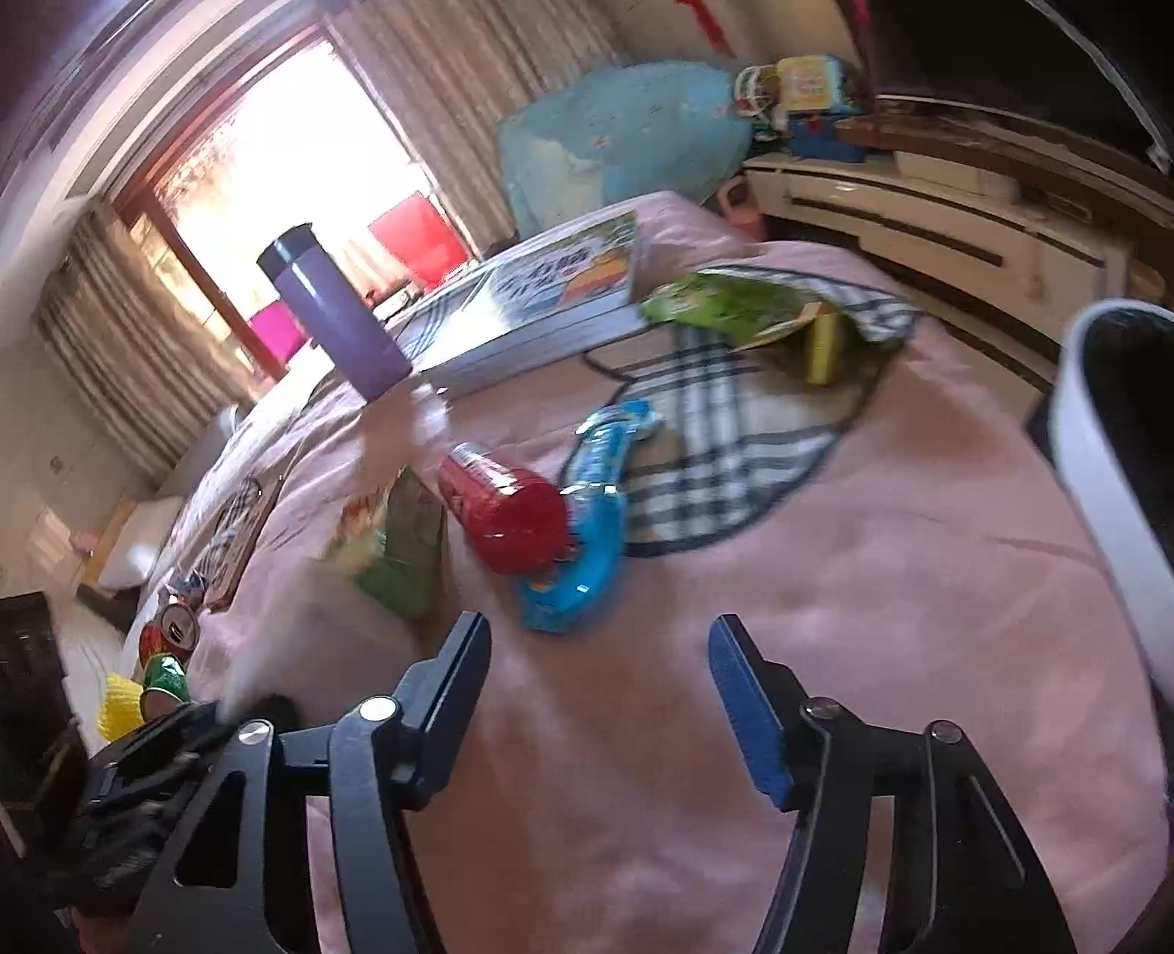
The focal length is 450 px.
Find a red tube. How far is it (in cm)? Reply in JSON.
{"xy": [507, 514], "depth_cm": 14.5}
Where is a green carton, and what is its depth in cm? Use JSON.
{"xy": [389, 551], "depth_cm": 16.0}
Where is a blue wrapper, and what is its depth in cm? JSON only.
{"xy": [588, 514], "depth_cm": 16.0}
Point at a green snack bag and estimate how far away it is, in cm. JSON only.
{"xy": [734, 309], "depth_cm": 18.6}
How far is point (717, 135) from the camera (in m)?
1.073
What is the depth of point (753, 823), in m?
0.086
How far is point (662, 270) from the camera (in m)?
0.286
